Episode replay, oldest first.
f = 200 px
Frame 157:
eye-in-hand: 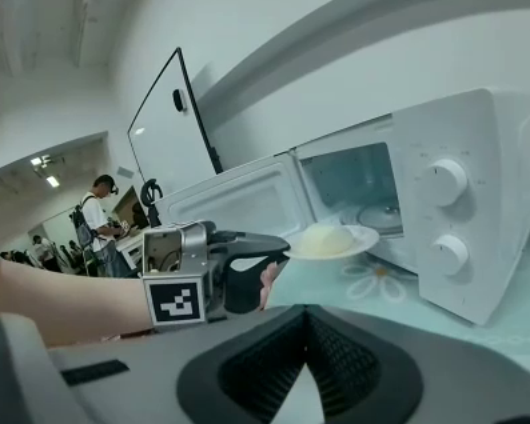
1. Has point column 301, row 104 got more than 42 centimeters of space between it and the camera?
Yes
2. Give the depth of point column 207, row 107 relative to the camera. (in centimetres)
125.7 centimeters
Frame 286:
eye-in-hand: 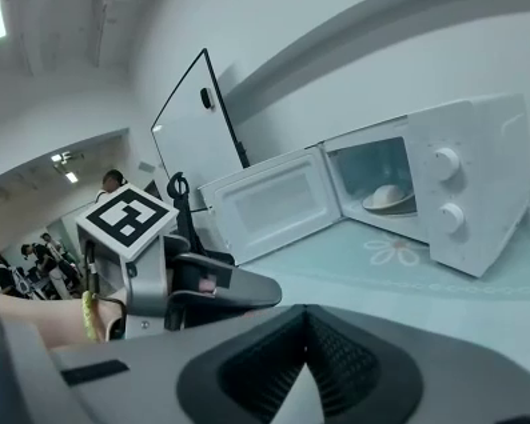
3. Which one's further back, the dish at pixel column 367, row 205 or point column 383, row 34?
Point column 383, row 34
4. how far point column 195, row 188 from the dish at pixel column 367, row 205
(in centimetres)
137.4 centimeters
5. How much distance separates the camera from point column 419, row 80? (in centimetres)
56.0 centimeters
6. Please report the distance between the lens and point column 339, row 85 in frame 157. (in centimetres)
71.6 centimeters
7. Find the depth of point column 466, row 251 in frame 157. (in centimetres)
12.9 centimeters
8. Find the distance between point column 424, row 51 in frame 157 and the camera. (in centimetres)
44.8 centimeters
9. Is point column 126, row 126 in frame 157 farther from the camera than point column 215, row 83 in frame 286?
Yes
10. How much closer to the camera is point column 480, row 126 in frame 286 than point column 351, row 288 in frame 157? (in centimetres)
19.1 centimeters
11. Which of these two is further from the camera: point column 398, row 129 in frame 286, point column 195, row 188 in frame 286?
Point column 195, row 188 in frame 286
